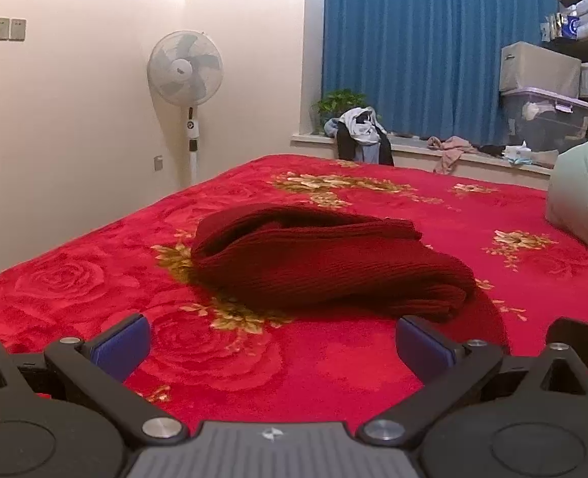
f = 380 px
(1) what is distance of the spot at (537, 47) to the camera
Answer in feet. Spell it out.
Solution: Six feet
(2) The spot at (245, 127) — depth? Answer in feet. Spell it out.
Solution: Seven feet
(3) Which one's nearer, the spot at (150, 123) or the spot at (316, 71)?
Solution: The spot at (150, 123)
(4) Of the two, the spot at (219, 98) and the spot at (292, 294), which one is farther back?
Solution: The spot at (219, 98)
